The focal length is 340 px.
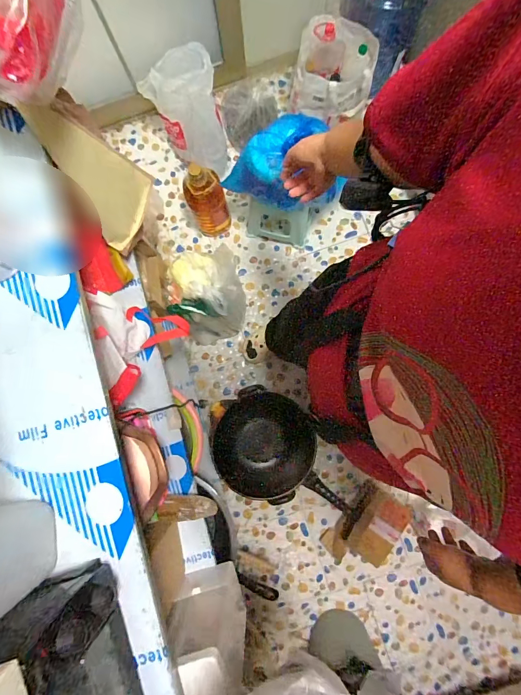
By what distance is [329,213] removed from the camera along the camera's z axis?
4.406 ft

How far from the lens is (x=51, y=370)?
1.903 feet

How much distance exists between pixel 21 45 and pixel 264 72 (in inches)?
52.79

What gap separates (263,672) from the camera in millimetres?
1124

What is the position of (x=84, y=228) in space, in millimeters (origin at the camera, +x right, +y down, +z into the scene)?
(-435, -292, 847)

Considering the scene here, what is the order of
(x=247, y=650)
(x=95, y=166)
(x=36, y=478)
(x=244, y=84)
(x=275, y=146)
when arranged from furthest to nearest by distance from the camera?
(x=244, y=84) > (x=247, y=650) > (x=275, y=146) > (x=95, y=166) > (x=36, y=478)

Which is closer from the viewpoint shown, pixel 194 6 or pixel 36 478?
pixel 36 478

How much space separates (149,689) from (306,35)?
1.67 meters

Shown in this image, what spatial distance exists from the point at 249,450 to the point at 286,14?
177.0 centimetres

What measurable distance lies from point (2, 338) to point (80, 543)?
1.188 feet

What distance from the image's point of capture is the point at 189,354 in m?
1.32

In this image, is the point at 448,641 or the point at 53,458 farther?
the point at 448,641

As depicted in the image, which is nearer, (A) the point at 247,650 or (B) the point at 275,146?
(B) the point at 275,146

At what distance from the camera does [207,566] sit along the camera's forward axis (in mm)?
885

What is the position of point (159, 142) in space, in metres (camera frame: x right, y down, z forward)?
(-0.414, -0.841, 1.408)

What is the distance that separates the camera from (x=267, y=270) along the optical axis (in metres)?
1.35

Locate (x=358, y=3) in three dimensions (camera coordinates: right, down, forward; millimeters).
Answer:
(299, -1054, 1052)

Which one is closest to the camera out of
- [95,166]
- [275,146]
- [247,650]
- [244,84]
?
[95,166]

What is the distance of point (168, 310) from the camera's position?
1.12 metres

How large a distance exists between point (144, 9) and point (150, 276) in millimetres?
959

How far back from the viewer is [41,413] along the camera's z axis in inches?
22.33

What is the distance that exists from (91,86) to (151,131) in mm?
240

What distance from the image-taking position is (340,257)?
1.33 m
